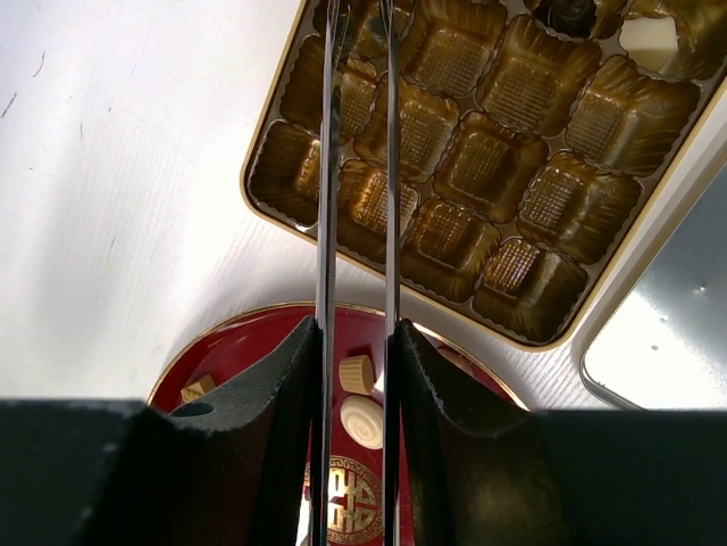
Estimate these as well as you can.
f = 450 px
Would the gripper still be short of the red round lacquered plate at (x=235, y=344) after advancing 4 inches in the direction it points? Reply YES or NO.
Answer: NO.
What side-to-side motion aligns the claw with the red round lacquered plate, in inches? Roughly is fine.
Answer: 3 to the left
